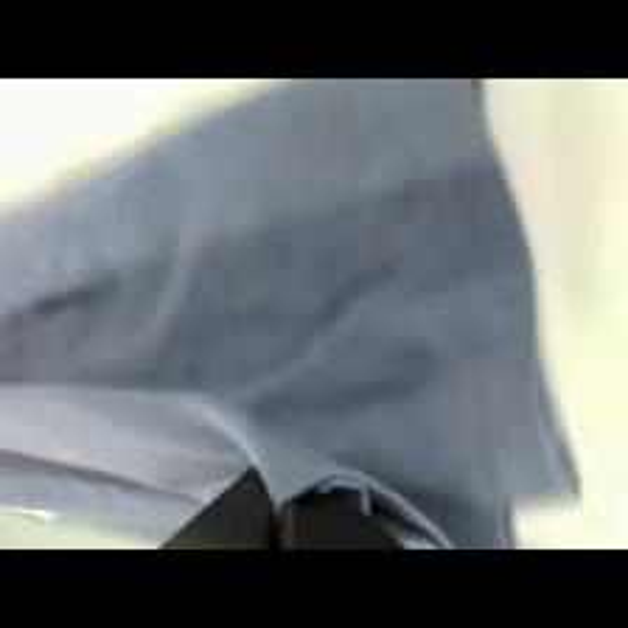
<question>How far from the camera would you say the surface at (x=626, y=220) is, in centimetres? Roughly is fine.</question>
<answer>17</answer>
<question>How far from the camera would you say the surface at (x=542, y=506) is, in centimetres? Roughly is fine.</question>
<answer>21</answer>
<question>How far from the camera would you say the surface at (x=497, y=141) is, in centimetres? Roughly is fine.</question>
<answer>19</answer>
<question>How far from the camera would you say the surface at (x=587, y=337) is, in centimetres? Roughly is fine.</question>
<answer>19</answer>
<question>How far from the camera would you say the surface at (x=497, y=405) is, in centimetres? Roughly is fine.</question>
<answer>21</answer>
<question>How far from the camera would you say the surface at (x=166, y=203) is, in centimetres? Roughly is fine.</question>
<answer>28</answer>
